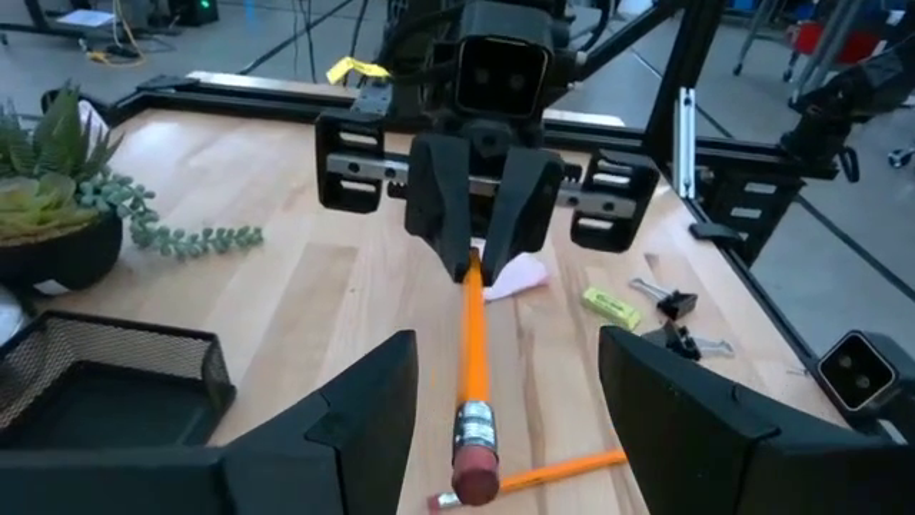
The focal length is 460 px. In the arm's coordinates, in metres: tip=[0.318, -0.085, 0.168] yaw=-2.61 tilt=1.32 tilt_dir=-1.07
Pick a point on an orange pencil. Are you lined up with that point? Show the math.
Orange pencil: at (574, 467)
Going straight down, the gripper lands: below the image
Offset right in the image ≈ 0.080 m
Offset up in the image ≈ 0.076 m
Image right, in the arm's axes = (cos(yaw), sin(yaw)) = (cos(-2.61), sin(-2.61)) = (-0.862, -0.507)
Image up, in the arm's axes = (-sin(yaw), cos(yaw)) = (0.507, -0.862)
Move = offset right × image right + offset up × image up = 0.080 × (-0.862, -0.507) + 0.076 × (0.507, -0.862) = (-0.030, -0.106) m
New position = tip + move = (0.318, -0.085) + (-0.030, -0.106) = (0.288, -0.191) m
Length of the move = √((-0.030)² + (-0.106)²) = 0.110 m
Lined up (within 0.02 m)? 0.110 ≥ 0.02, so no
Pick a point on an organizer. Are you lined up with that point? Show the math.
Organizer: at (116, 384)
Going straight down, the gripper lands: below the image
Offset right in the image ≈ -0.202 m
Offset up in the image ≈ 0.111 m
Image right, in the arm's axes = (cos(yaw), sin(yaw)) = (cos(-2.61), sin(-2.61)) = (-0.862, -0.507)
Image up, in the arm's axes = (-sin(yaw), cos(yaw)) = (0.507, -0.862)
Move = offset right × image right + offset up × image up = -0.202 × (-0.862, -0.507) + 0.111 × (0.507, -0.862) = (0.230, 0.007) m
New position = tip + move = (0.318, -0.085) + (0.230, 0.007) = (0.548, -0.078) m
Length of the move = √(0.230² + 0.007²) = 0.230 m
Lined up (within 0.02 m)? 0.230 ≥ 0.02, so no
